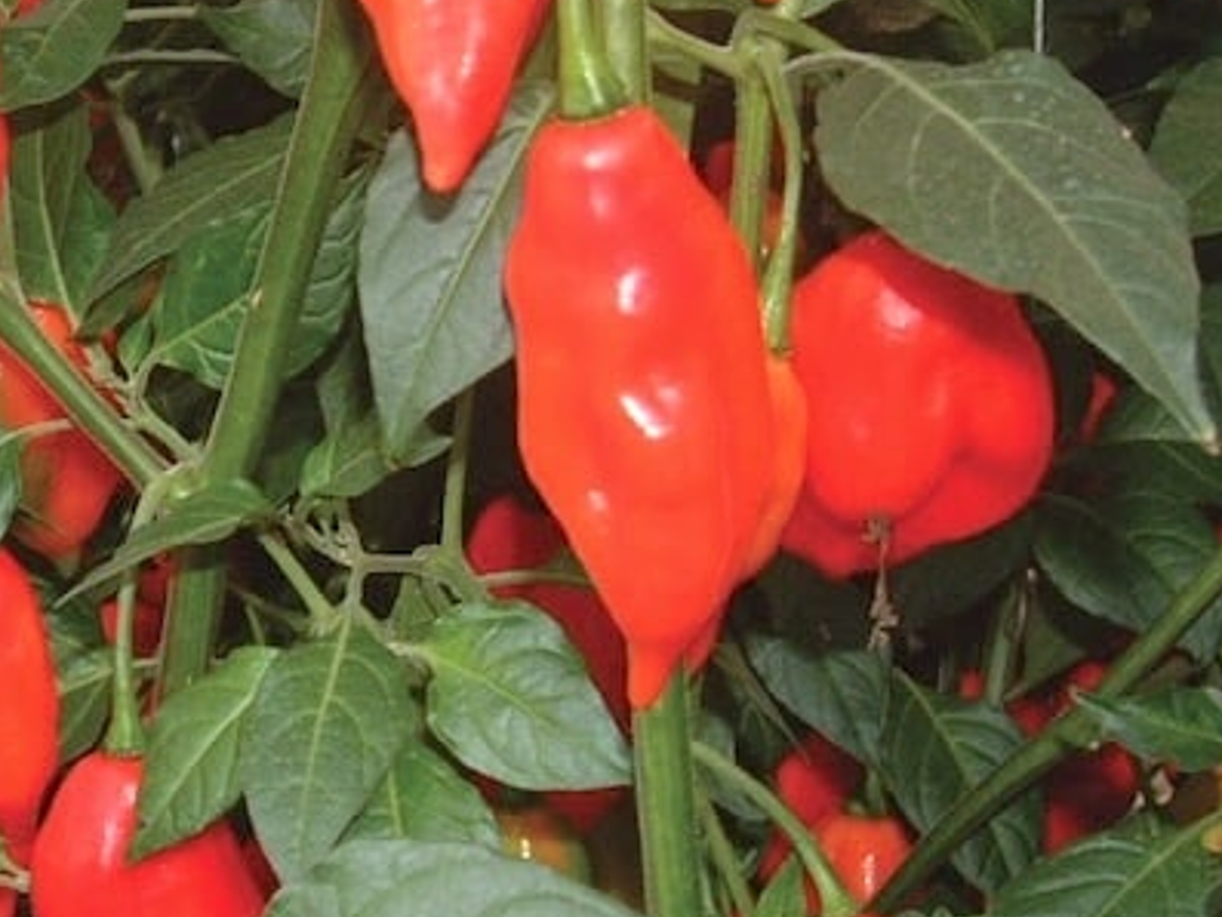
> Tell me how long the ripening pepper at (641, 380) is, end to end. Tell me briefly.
Probably 6.2cm.
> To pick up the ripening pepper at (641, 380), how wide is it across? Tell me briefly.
About 2.8cm.
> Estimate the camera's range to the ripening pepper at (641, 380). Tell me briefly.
Around 45.3cm.
